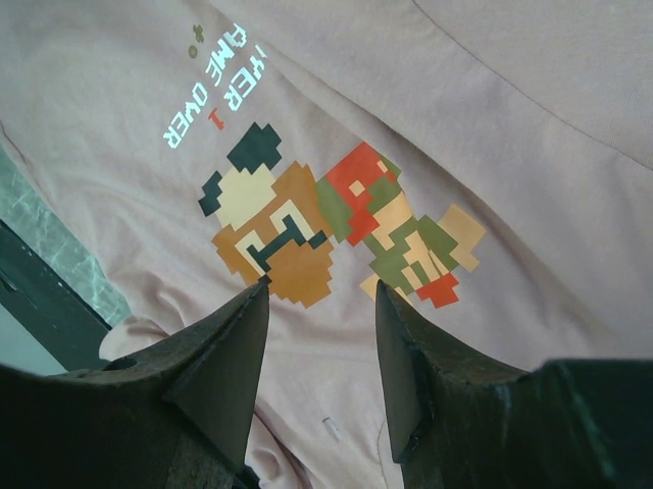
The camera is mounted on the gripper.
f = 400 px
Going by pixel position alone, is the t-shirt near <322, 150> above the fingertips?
Yes.
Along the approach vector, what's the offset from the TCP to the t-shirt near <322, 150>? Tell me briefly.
Estimated 10.8 cm.
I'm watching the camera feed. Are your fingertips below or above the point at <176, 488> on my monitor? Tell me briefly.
In the shot, the fingertips are above the point at <176, 488>.
